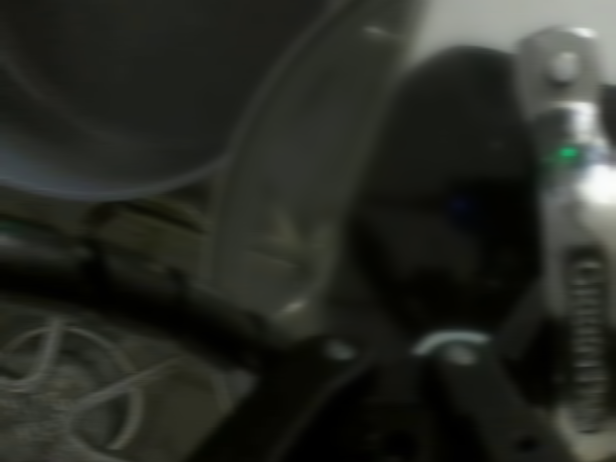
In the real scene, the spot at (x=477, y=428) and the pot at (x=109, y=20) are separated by 30.4 cm, point to point.
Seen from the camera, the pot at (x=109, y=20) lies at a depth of 36.1 cm.
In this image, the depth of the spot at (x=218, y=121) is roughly 36.0 cm.
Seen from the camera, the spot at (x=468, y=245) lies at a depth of 35.2 cm.
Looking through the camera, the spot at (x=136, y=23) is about 36.0 cm away.
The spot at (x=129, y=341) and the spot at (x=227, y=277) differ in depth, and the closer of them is the spot at (x=227, y=277).
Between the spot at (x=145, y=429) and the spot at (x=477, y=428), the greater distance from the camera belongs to the spot at (x=145, y=429).
